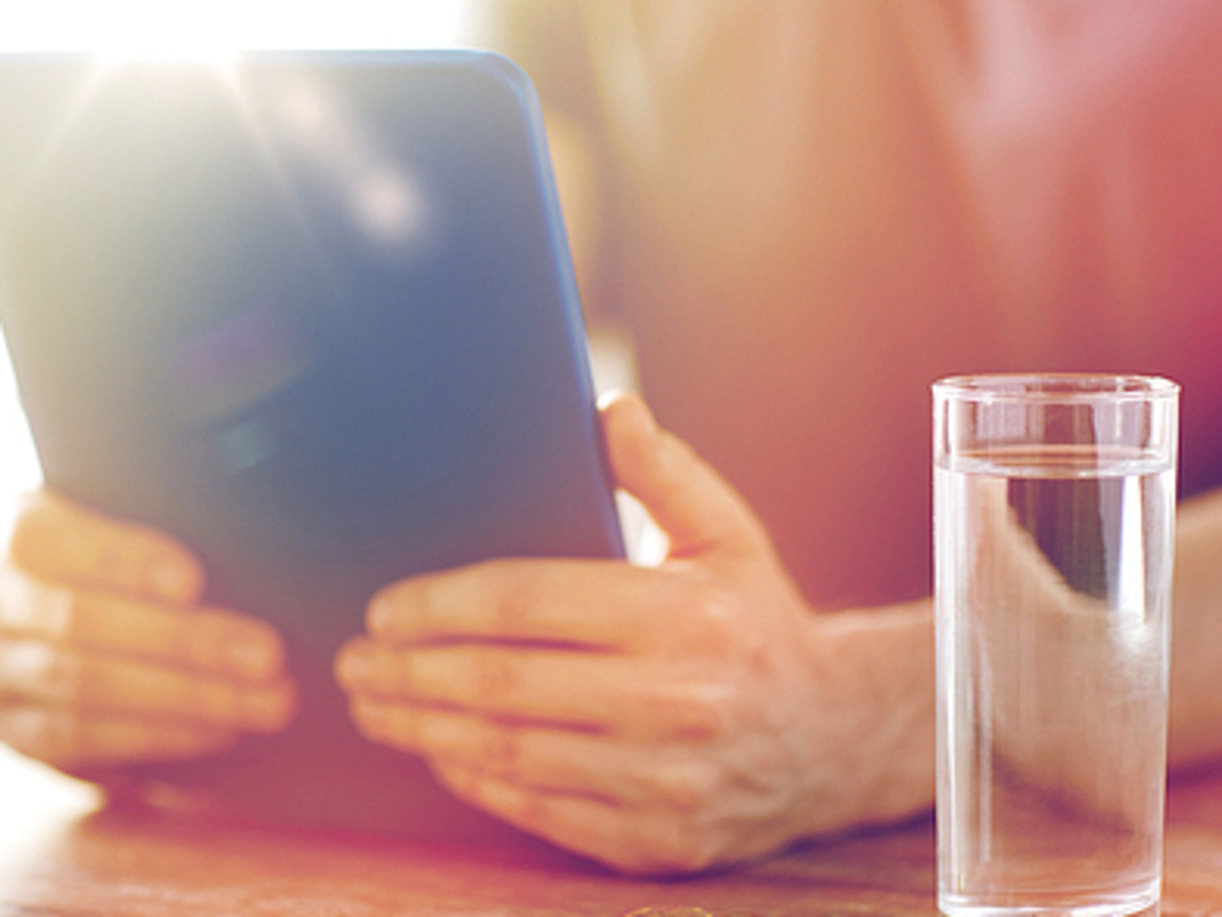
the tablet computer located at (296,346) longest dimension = 227mm.
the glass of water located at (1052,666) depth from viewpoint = 505mm.
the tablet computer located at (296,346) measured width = 157mm.
